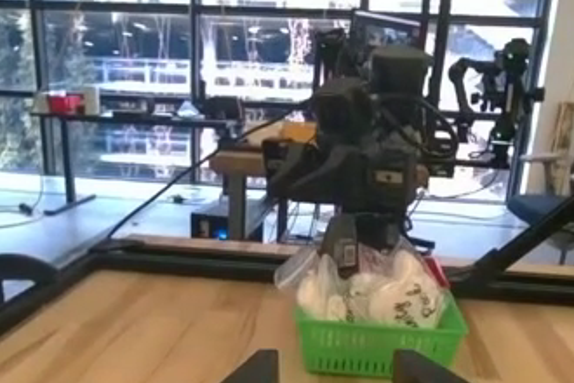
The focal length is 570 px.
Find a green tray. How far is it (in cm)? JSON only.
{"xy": [348, 349], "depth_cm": 50.3}
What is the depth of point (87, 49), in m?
4.423
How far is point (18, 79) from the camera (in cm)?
457.3
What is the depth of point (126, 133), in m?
4.518
